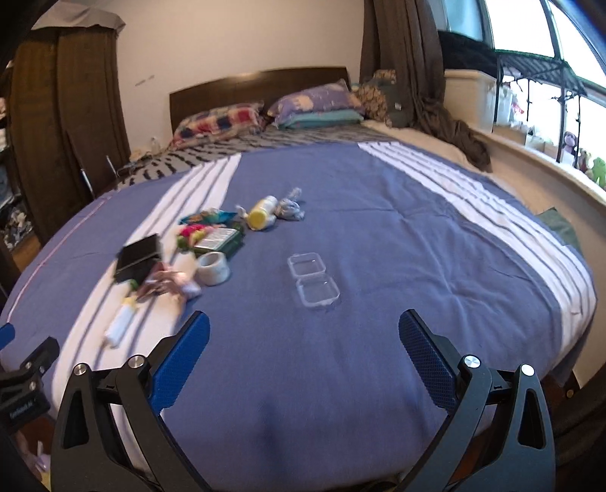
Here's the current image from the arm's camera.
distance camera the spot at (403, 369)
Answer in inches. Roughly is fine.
6 inches
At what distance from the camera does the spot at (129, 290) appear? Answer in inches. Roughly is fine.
10 inches
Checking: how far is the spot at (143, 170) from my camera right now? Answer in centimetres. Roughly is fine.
106 centimetres
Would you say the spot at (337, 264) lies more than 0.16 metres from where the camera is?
yes
